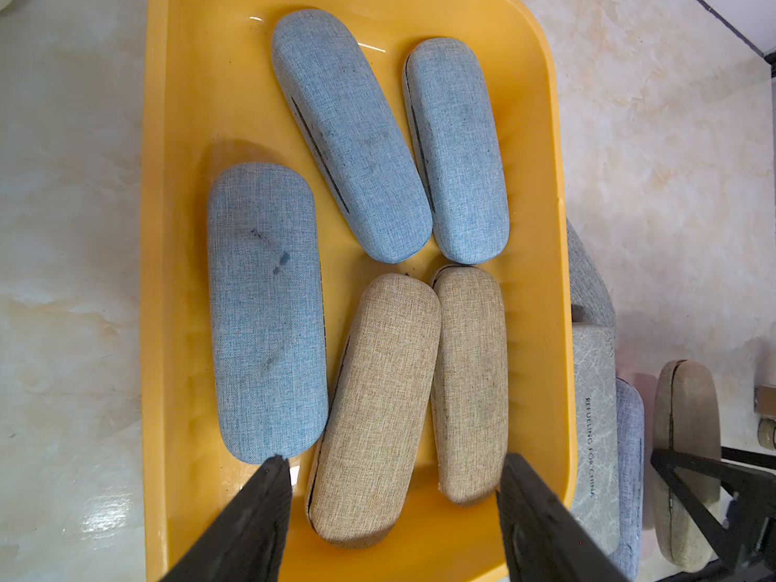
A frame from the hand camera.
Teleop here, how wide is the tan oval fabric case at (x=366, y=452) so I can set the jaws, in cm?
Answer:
5.9 cm.
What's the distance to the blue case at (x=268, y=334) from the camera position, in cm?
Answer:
18.9 cm.
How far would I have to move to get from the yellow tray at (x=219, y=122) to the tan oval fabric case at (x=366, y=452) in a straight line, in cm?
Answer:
20.8 cm.
